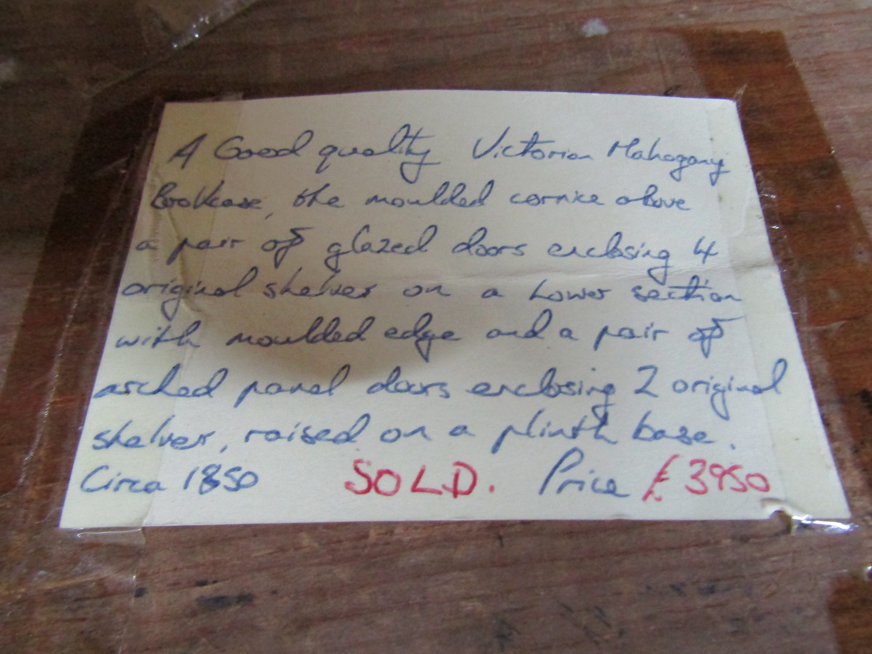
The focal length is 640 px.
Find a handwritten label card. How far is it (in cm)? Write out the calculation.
Location: (452, 323)
Edge pixels: (110, 329), (787, 316)
Span in pixels = √((787 - 110)² + (329 - 316)²) = 677 px
Physical span ≈ 12.5 cm
Depth = focal length × physical span / span in pixels = 640 × 12.5 / 677 = 11.8 cm
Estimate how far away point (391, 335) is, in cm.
11.8
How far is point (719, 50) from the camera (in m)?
0.142
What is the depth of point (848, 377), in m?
0.113
